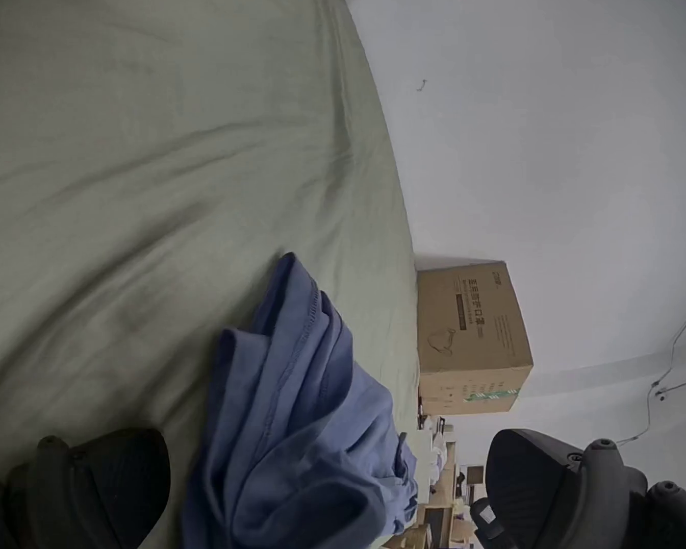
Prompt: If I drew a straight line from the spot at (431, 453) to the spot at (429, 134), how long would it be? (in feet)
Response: Just about 3.9 ft.

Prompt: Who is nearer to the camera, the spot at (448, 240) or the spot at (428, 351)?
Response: That's the spot at (428, 351).

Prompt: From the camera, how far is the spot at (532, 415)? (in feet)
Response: Roughly 7.7 ft.

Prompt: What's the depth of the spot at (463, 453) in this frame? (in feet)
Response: Estimated at 8.8 ft.

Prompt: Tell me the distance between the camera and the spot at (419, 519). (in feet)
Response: It's about 4.4 ft away.

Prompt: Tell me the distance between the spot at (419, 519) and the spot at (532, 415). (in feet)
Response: approx 6.0 ft

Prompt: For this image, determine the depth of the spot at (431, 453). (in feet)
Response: The depth is 2.9 ft.

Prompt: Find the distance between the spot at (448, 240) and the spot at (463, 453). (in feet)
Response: 8.9 ft

